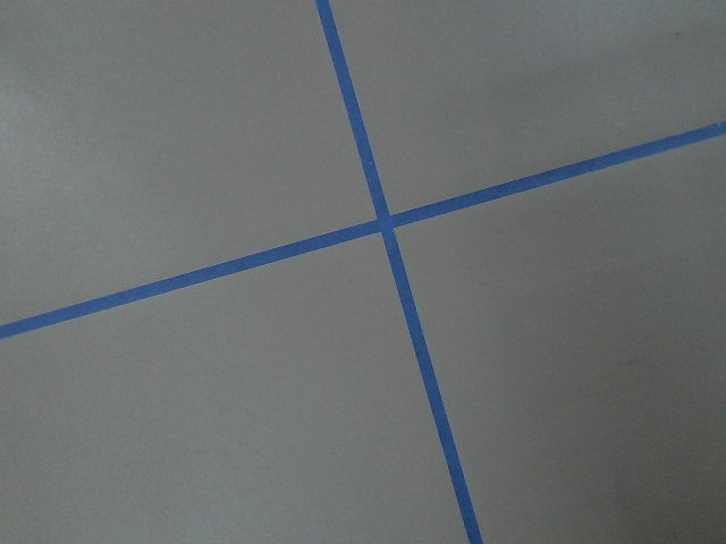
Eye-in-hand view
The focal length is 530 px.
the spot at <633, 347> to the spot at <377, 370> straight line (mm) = 196
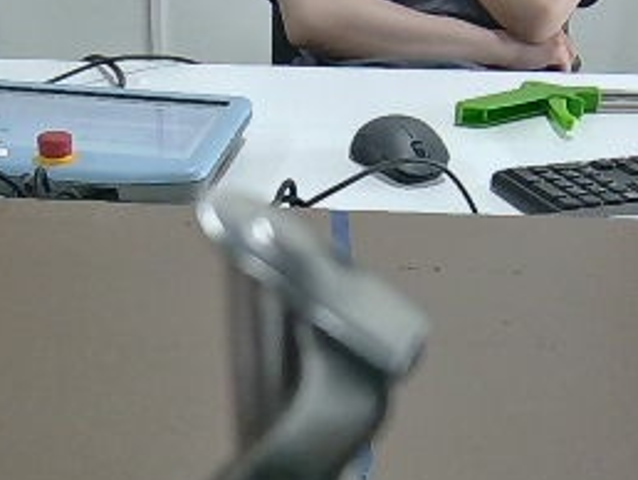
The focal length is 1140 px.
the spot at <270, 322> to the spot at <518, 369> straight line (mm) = 352
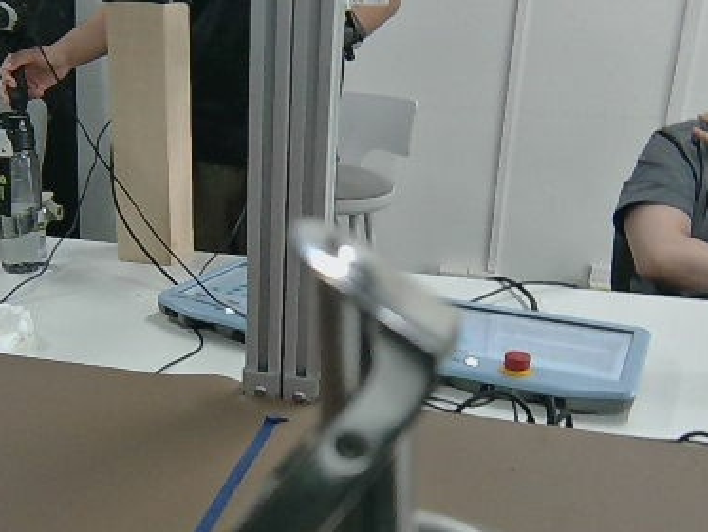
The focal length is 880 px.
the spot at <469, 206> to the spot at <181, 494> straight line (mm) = 2088
